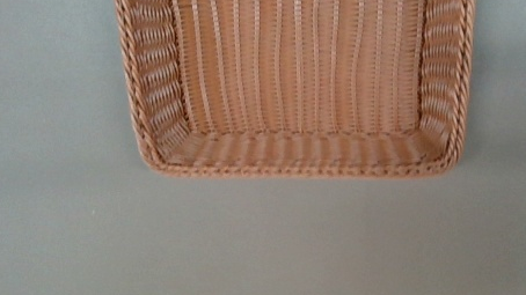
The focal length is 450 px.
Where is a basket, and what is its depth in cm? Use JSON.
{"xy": [296, 48], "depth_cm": 49.3}
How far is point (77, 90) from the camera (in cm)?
51.7
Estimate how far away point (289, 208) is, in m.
0.56
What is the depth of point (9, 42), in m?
0.50
